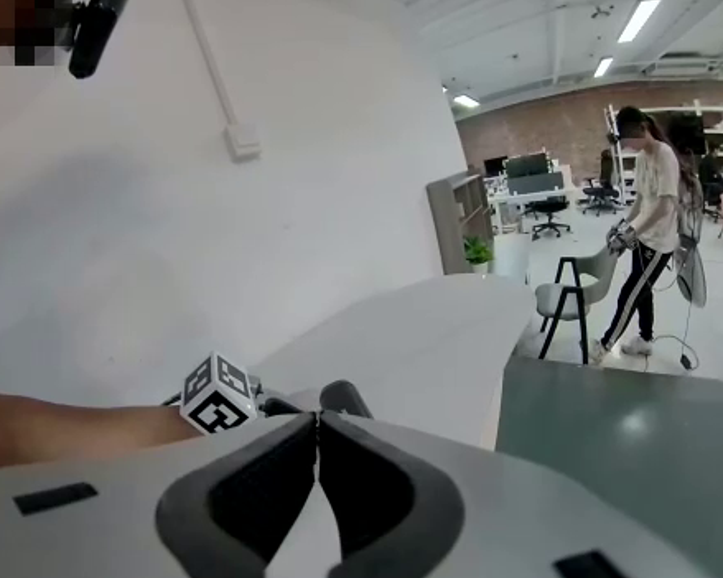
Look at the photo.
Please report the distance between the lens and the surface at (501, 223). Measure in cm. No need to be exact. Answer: 397 cm from the camera.
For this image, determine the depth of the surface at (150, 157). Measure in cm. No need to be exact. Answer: About 45 cm from the camera.
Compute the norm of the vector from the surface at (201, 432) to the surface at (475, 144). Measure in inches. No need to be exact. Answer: Estimated: 251 in.
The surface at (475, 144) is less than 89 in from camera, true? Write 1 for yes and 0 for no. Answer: 0
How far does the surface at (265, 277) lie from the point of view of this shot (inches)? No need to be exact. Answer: It's roughly 29 in from the lens.
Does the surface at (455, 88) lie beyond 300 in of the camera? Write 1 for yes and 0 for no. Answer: 0
